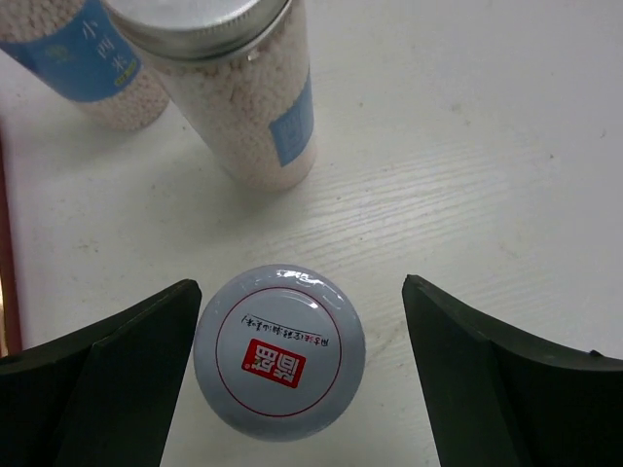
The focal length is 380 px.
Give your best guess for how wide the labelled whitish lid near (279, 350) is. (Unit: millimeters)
60 mm
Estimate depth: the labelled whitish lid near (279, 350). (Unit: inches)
5.2 in
